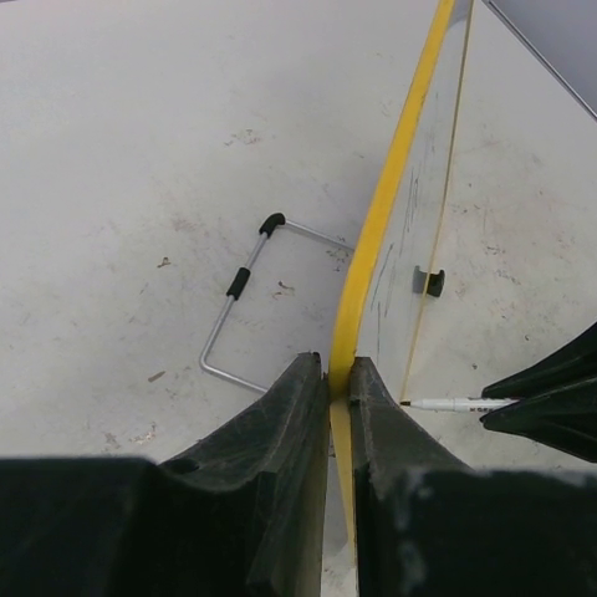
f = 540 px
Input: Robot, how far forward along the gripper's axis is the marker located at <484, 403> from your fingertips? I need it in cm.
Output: 9.7
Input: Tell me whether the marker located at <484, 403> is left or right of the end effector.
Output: right
